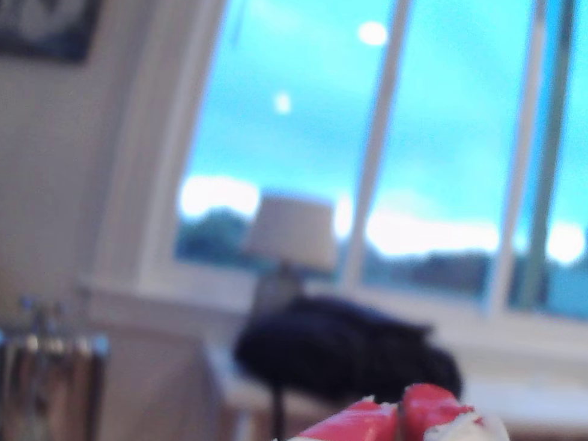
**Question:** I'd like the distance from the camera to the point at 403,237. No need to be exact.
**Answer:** 7 ft.

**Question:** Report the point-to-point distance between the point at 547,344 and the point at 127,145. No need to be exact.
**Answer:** 4 ft.

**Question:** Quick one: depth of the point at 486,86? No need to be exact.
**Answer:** 7 ft.

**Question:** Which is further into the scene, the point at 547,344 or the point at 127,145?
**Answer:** The point at 547,344.

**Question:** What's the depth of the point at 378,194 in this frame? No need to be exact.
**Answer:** 6 ft.

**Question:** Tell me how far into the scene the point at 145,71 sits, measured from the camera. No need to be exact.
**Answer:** 6 ft.

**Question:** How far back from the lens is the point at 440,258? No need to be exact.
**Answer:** 7 ft.

